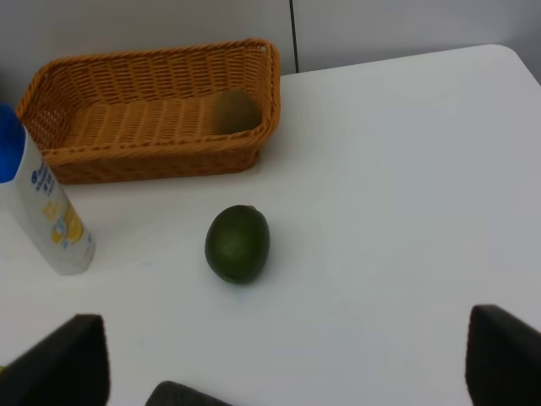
Query: Distance of the white bottle from the gripper fingertips? (Unit: mm) Roughly is fine.
Result: 338 mm
